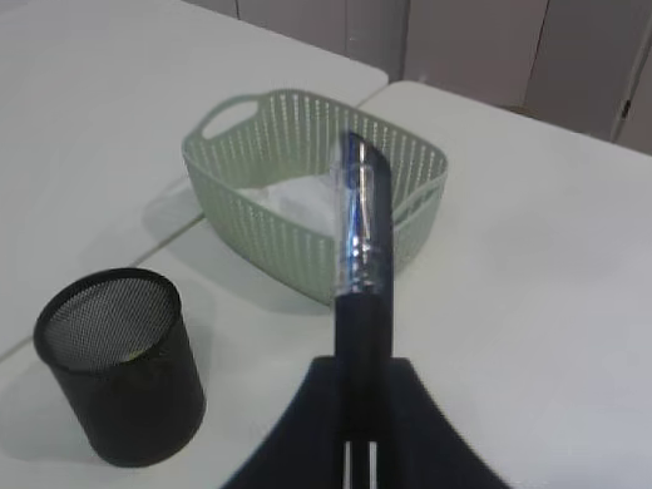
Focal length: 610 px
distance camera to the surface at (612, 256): 0.54 m
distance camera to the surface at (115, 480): 0.41 m
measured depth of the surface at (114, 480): 0.41 m
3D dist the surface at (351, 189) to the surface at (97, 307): 0.32 m
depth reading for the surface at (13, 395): 0.46 m
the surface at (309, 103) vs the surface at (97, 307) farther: the surface at (309, 103)
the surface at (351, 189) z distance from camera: 0.13 m
